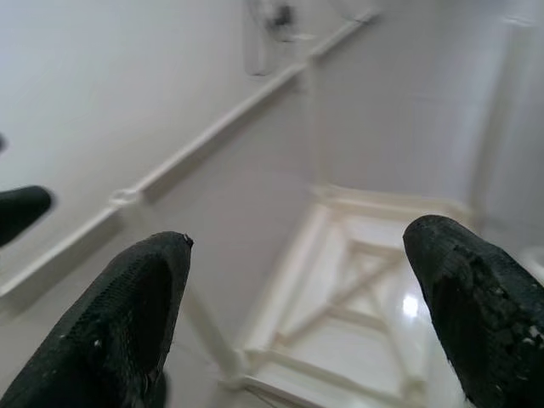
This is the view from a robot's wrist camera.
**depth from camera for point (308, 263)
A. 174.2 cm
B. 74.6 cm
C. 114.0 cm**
B

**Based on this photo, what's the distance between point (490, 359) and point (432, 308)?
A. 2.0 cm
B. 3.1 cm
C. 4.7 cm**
A

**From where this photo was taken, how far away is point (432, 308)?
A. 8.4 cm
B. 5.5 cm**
A

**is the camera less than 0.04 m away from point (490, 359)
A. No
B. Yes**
A

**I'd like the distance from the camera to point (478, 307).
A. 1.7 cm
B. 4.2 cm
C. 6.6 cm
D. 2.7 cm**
C

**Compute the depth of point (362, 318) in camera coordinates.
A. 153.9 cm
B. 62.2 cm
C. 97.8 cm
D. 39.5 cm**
B

